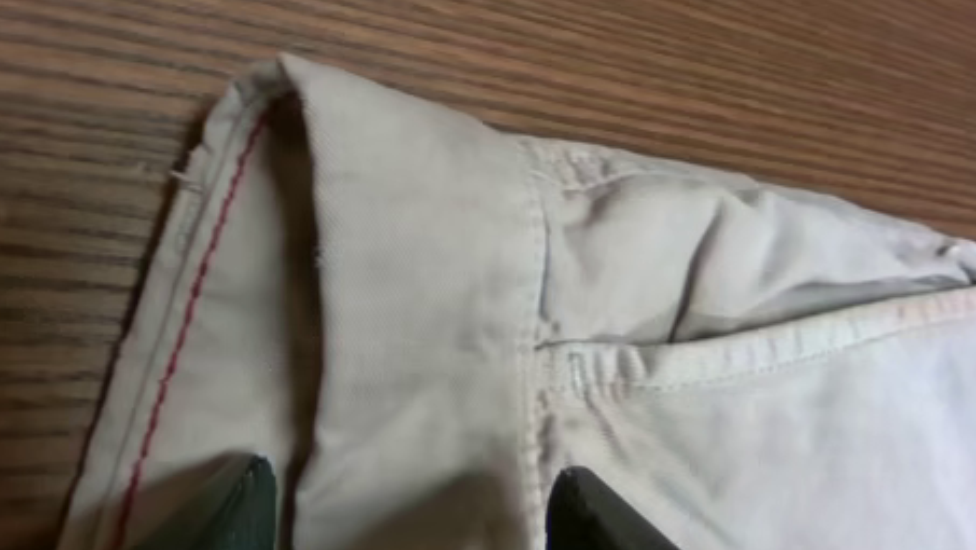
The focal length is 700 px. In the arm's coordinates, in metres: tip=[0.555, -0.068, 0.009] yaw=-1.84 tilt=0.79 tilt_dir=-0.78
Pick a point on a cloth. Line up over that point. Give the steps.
Cloth: at (464, 307)
Where the gripper would land: (367, 481)
Error right in the picture ≈ 0.015 m
Error up in the picture ≈ 0.028 m
Picture right, in the arm's axes = (cos(yaw), sin(yaw)) = (cos(-1.84), sin(-1.84)) = (-0.266, -0.964)
Picture up, in the arm's axes = (-sin(yaw), cos(yaw)) = (0.964, -0.266)
Move = error right * picture right + error up * picture up = 0.015 * (-0.266, -0.964) + 0.028 * (0.964, -0.266) = (0.023, -0.022) m
Goal = tip + move = (0.555, -0.068) + (0.023, -0.022) = (0.578, -0.090) m
Distance to move = sqrt(0.023^2 + (-0.022)^2) = 0.032 m
Already lined up (within 0.02 m)? 0.032 >= 0.02, so no
